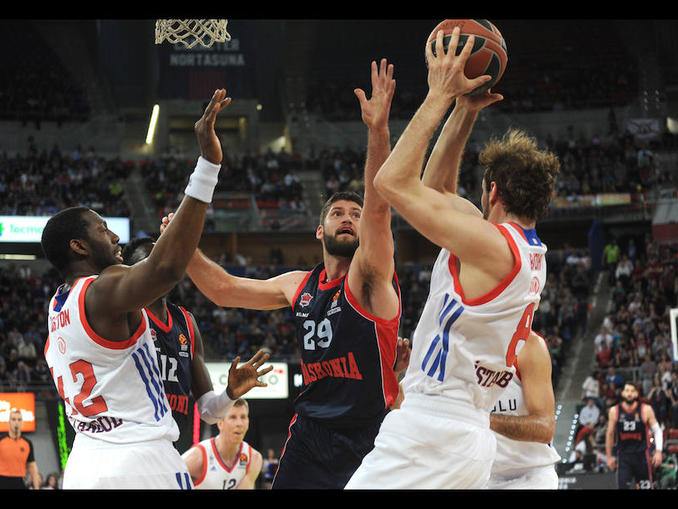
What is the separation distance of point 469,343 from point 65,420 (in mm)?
13277

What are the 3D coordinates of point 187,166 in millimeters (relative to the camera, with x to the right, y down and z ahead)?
(-5272, -3045, 27979)

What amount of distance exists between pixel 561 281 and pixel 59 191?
53.7ft

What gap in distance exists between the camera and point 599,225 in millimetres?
25471

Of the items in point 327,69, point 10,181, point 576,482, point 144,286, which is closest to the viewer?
point 144,286

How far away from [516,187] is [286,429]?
43.3 feet

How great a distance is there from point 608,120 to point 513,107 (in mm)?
3398

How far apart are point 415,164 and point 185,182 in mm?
24475

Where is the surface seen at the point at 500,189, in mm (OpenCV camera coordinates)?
(764, -305, 3825)

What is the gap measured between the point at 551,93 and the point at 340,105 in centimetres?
800

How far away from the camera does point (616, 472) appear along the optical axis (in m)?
12.4

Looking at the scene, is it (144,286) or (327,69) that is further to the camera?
(327,69)

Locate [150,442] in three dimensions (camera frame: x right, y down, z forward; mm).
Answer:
(-915, 909, 3898)

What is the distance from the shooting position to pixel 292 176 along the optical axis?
28684 millimetres

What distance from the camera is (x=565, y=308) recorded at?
2213 centimetres

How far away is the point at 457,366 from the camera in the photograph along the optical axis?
3.70 m

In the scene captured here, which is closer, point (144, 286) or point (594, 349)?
point (144, 286)

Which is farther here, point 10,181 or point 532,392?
point 10,181

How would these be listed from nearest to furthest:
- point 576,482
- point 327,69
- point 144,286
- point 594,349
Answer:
point 144,286
point 576,482
point 594,349
point 327,69

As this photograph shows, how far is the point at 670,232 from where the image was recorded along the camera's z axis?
78.8ft

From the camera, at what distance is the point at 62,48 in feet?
106

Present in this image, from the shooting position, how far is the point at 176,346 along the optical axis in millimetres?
5221

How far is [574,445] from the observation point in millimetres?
16009
